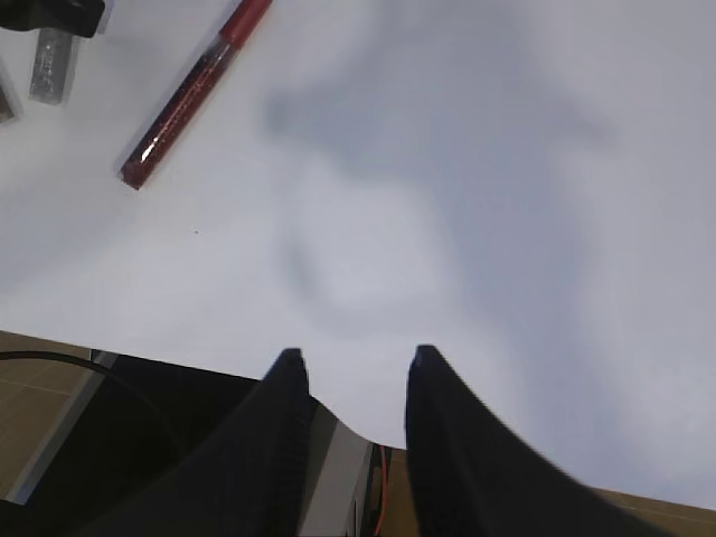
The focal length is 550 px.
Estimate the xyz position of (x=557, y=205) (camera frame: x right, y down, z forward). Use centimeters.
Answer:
(10.9, -2.3, 30.3)

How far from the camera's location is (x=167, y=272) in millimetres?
323

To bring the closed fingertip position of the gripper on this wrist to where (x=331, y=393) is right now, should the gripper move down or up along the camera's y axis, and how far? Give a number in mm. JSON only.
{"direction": "down", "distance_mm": 61}

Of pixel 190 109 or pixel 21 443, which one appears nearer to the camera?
pixel 190 109

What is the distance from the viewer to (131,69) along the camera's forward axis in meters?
0.312

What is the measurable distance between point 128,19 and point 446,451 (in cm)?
31.1

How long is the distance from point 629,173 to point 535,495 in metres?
0.272

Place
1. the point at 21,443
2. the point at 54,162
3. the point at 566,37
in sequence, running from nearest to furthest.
the point at 566,37, the point at 54,162, the point at 21,443

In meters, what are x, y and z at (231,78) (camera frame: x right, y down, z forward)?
(-0.072, -0.094, 0.308)

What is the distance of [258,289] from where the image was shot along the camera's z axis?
1.052 ft

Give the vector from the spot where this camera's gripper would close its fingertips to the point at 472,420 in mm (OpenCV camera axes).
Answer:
(19, 2, -34)

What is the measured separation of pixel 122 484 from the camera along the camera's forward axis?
1.823 feet

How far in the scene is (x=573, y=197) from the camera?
0.302 meters

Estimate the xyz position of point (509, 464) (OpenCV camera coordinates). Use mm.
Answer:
(20, 29, 74)

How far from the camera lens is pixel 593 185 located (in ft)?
0.987

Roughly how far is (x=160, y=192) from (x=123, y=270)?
5.1 cm

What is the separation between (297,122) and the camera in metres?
0.308

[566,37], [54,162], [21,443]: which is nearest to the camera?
[566,37]

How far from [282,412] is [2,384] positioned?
151.4cm

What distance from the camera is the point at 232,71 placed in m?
0.308

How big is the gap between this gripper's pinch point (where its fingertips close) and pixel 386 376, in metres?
0.207

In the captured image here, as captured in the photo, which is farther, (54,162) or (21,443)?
(21,443)

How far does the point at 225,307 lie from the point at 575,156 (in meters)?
0.215

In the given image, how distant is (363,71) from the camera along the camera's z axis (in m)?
0.303

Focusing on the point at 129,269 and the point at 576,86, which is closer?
the point at 576,86

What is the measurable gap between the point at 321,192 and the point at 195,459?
24.3 centimetres

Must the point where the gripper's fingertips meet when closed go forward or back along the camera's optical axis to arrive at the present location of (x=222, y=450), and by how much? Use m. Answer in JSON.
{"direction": "back", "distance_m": 0.043}
